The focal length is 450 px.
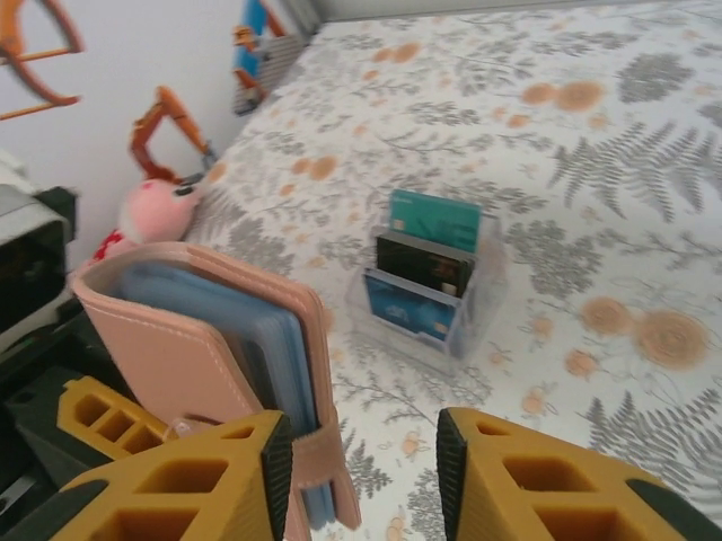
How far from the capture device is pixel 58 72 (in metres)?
0.59

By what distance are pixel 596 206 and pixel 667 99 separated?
119 mm

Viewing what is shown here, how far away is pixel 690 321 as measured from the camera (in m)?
0.29

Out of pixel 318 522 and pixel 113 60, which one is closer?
pixel 318 522

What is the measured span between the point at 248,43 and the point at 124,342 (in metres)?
0.77

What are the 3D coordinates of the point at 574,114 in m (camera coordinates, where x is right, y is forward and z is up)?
(0.200, 0.416, 0.146)

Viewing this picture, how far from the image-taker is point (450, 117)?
1.628 ft

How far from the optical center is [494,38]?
1.730 feet

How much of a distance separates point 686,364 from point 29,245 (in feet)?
1.14

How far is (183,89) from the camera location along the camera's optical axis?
71.5 cm

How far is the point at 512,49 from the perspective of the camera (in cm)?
50.3

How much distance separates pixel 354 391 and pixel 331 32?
0.62m

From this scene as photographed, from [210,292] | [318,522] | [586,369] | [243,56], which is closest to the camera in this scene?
[210,292]

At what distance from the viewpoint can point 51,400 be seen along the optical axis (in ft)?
0.52

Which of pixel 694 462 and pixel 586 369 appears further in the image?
pixel 586 369

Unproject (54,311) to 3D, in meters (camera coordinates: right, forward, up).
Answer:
(-0.134, 0.191, -0.018)

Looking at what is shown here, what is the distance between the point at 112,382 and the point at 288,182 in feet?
1.40

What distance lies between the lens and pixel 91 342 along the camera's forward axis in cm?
18.0

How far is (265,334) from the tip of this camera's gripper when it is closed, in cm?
3.5

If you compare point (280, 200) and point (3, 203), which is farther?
point (280, 200)

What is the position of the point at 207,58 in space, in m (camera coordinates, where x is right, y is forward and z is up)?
(-0.256, 0.727, 0.349)

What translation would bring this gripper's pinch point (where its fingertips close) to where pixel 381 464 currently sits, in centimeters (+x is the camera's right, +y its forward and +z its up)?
(1.4, 24.6, -11.6)

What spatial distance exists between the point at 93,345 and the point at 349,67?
58.6 cm

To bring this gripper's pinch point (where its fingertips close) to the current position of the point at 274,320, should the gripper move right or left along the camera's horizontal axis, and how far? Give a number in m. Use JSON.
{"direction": "left", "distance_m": 0.023}

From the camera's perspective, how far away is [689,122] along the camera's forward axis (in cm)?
35.8

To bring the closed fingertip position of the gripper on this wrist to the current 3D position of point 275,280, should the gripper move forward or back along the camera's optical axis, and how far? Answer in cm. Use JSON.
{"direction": "forward", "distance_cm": 2.5}

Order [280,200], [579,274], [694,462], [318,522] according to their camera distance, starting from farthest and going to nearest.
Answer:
[280,200] > [579,274] > [694,462] > [318,522]
